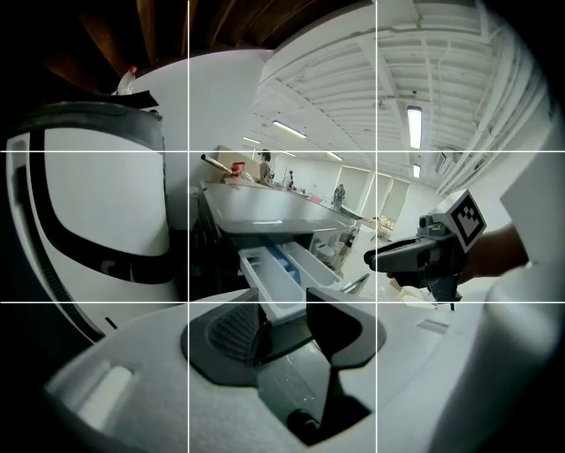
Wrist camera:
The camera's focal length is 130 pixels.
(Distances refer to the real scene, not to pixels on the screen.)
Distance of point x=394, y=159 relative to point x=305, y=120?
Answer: Approx. 10.5 ft.
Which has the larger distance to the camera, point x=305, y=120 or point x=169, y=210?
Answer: Point x=305, y=120.
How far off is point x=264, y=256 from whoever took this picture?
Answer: Approx. 0.8 ft.
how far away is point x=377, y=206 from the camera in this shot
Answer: Approx. 16.4 ft.
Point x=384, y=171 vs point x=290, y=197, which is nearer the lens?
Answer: Point x=290, y=197.
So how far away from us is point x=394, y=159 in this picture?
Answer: Approx. 11.3 ft.
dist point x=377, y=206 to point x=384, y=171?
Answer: Approx. 5.0 ft.
